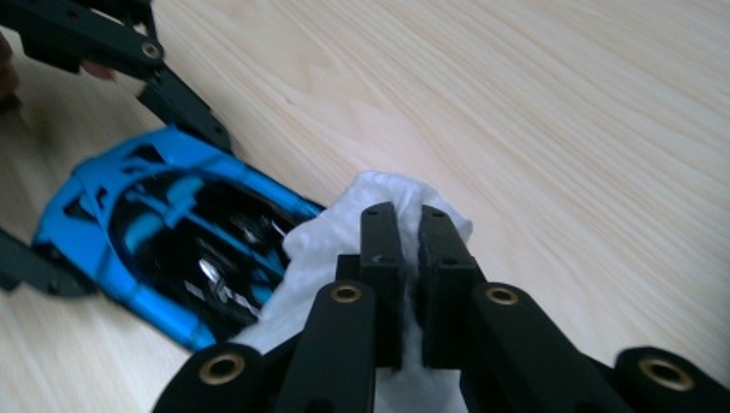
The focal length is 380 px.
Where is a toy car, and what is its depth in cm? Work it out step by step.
Pixel: (167, 219)
Endpoints: (124, 304), (222, 152)
Size in pixels = √((222 - 124)² + (304 - 152)²) = 181 px
Actual size ≈ 6.2 cm
Depth = focal length × actual size / size in pixels = 380 × 6.2 / 181 = 13.0 cm
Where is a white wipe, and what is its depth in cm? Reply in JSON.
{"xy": [417, 389], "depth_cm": 7.9}
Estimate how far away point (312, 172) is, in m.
0.170
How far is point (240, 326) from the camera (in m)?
0.116
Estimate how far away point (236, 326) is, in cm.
11.6
